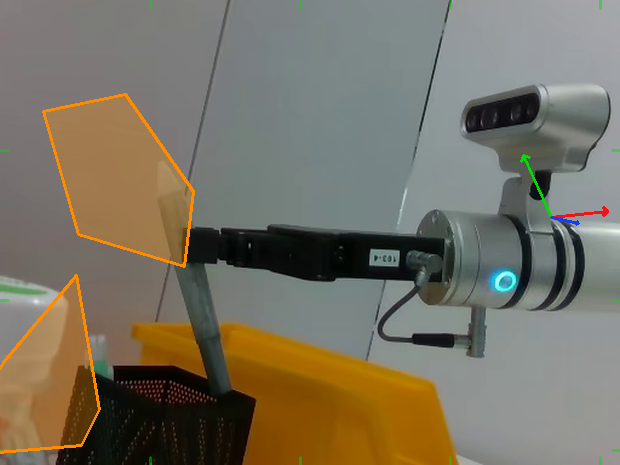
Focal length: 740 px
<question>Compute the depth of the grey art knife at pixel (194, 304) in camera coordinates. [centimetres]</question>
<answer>~41.4 cm.</answer>
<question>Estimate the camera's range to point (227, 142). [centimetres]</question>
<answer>~67.1 cm.</answer>
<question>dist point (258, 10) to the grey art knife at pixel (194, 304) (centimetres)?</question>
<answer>~35.8 cm.</answer>
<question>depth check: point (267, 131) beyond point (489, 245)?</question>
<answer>Yes.</answer>
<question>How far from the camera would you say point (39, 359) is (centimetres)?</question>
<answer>~15.1 cm.</answer>
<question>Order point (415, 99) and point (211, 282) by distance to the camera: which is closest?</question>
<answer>Point (211, 282).</answer>
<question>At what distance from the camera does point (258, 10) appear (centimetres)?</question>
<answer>~67.6 cm.</answer>
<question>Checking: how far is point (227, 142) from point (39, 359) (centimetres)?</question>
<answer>~53.1 cm.</answer>
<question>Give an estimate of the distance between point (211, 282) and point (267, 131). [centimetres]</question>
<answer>~15.6 cm.</answer>
